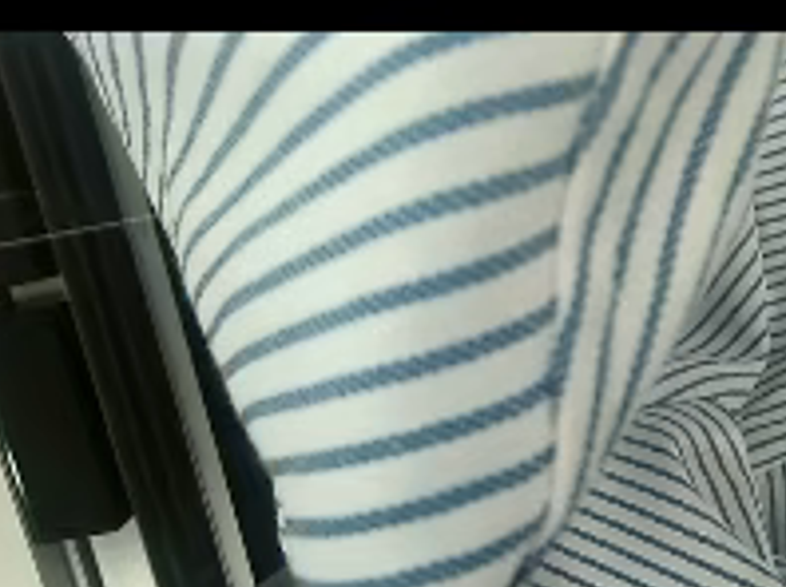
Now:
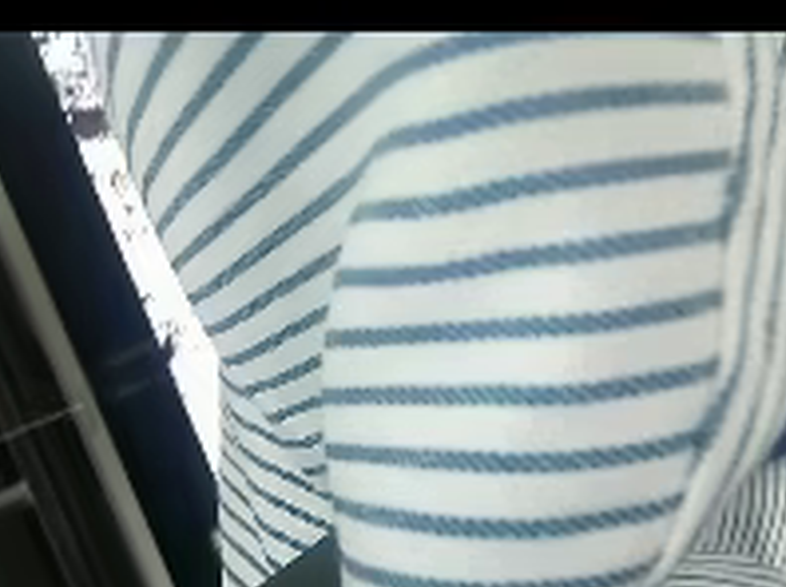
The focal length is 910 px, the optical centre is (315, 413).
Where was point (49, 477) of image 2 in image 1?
[74, 287]
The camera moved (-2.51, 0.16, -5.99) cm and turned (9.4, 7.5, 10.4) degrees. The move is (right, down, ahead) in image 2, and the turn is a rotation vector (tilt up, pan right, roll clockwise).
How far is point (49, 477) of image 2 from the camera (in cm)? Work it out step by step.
In image 1: (74, 287)
Lens distortion: small
Corrected for the turn = (74, 287) rotated by (-9.4, -7.5, -10.4) degrees = (-63, 493)
Shift in x = -63 - 49 = -112 px
Pixels from centre = -63 - 315 = -378 px
Depth = (focal length * move right - pixels from centre * move ahead) / shift = (910 * (-2.51) - (-378) * (-5.99)) / (-112) = (-2284.1 - 2264.22) / (-112) = -4548.32 / (-112) = 40.6 cm
